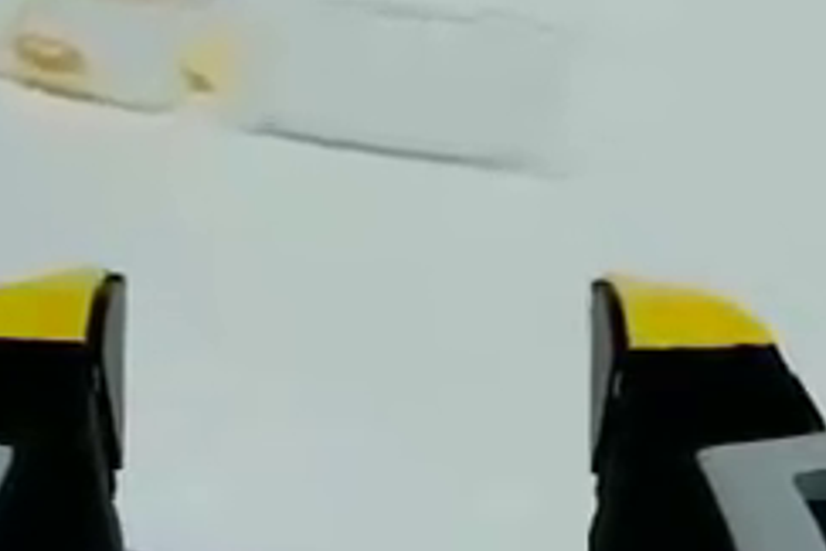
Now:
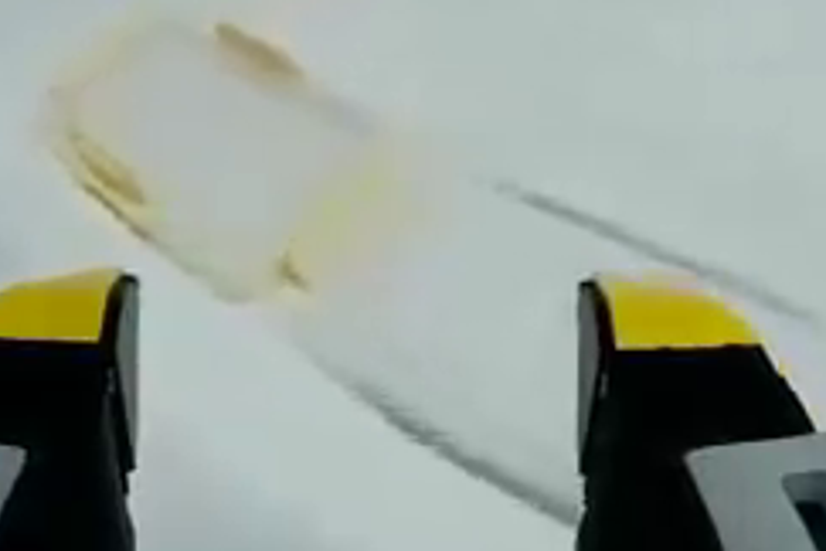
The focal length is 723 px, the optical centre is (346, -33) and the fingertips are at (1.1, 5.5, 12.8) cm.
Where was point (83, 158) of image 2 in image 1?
[25, 55]
